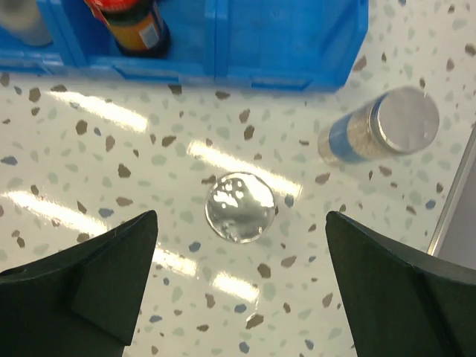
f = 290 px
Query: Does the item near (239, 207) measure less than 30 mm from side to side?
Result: No.
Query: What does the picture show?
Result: A gripper's two dark fingers are above a speckled surface with a shiny round-topped object between them, a pale cylindrical container to the right and a blue bin holding items at the top.
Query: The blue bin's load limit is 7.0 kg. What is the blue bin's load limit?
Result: 7.0 kg
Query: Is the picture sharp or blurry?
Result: Slightly blurry
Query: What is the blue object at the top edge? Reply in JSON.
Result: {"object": "blue plastic bin"}
